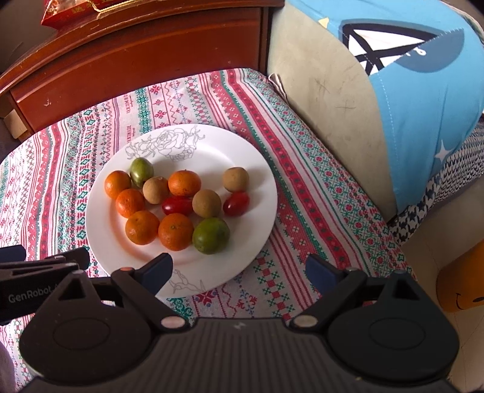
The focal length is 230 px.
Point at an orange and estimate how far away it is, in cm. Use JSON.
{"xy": [175, 229], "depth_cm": 18.9}
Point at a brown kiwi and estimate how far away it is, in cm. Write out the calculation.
Position in the image: (236, 178)
Endpoints: (222, 179), (248, 179)
Span in the image = 248 - 222 = 26 px
Physical span ≈ 2.6 cm
Distance from the camera = focal length × physical span / span in the image = 230 × 2.6 / 26 = 23.0 cm
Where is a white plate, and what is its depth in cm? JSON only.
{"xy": [207, 150], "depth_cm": 26.8}
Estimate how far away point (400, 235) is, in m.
0.289
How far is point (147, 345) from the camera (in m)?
0.044
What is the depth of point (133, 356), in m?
0.040
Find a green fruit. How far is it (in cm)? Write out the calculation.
Position in the image: (210, 236)
Endpoints: (197, 249), (225, 222)
Span in the image = √((225 - 197)² + (249 - 222)²) = 39 px
Physical span ≈ 3.3 cm
Distance from the camera = focal length × physical span / span in the image = 230 × 3.3 / 39 = 19.5 cm
